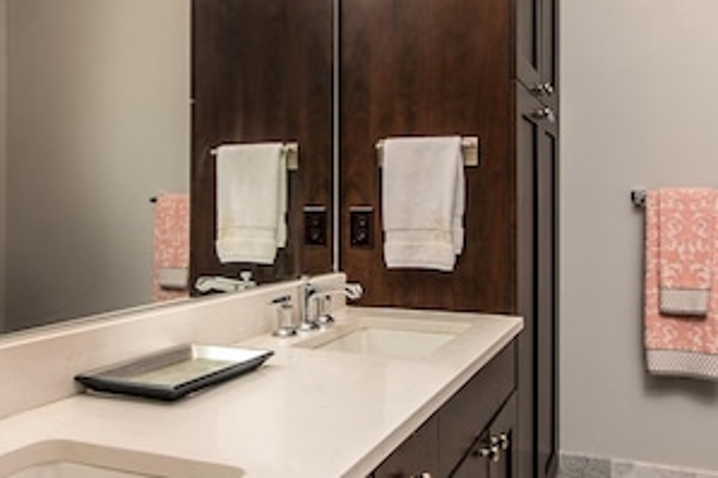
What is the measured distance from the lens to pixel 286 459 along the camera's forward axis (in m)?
0.77

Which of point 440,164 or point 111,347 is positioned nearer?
point 111,347

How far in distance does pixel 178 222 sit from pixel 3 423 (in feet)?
1.74

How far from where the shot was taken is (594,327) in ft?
8.09

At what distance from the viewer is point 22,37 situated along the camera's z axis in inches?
39.6

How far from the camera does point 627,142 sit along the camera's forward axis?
7.79 feet

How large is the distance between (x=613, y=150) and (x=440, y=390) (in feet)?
5.42

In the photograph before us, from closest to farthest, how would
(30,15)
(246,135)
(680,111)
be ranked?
(30,15) → (246,135) → (680,111)

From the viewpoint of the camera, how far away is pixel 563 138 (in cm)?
247

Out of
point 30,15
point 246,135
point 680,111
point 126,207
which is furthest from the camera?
point 680,111

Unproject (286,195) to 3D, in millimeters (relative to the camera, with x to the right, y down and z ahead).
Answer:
(-188, -119, 1793)

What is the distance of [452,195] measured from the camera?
1796mm

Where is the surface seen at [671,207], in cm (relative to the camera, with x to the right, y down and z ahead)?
(108, -11, 227)

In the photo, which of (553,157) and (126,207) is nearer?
(126,207)

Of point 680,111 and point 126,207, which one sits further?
point 680,111

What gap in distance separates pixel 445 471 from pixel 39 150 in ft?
2.69

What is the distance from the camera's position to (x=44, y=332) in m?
1.03

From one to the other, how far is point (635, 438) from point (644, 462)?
0.09 m

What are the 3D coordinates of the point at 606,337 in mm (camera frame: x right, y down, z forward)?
(914, 358, 2450)

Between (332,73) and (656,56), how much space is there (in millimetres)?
1220

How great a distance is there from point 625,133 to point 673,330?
71 centimetres

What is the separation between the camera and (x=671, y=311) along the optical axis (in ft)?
7.42

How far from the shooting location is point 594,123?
2.42m
